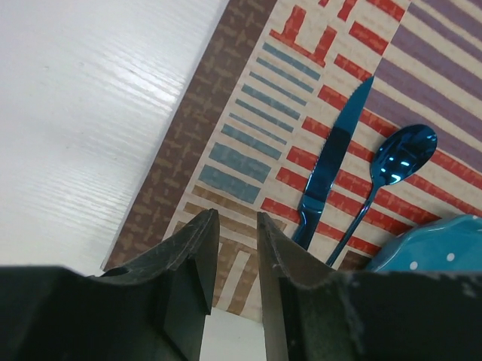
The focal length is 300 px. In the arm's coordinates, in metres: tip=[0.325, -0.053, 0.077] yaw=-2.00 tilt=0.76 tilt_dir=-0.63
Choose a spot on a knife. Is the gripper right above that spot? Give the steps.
Knife: pixel (331, 162)
Going straight down, the gripper lands at: (221, 192)
Offset right in the image ≈ 0.085 m
Offset up in the image ≈ 0.021 m
Image right, in the arm's axes = (cos(yaw), sin(yaw)) = (cos(-2.00), sin(-2.00)) = (-0.416, -0.909)
Image up, in the arm's axes = (-sin(yaw), cos(yaw)) = (0.909, -0.416)
Move = offset right × image right + offset up × image up = 0.085 × (-0.416, -0.909) + 0.021 × (0.909, -0.416) = (-0.016, -0.086) m
Goal = tip + move = (0.325, -0.053) + (-0.016, -0.086) = (0.309, -0.139) m
Distance to move = √((-0.016)² + (-0.086)²) = 0.087 m
Lined up (within 0.02 m)? 0.087 ≥ 0.02, so no
